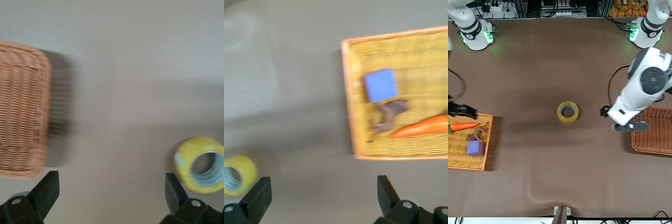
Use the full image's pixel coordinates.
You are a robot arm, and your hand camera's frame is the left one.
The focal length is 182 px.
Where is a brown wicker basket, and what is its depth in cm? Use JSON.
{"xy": [8, 107], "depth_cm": 37.1}
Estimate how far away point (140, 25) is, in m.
0.347
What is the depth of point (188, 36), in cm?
35.3
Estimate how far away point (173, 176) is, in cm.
14.1
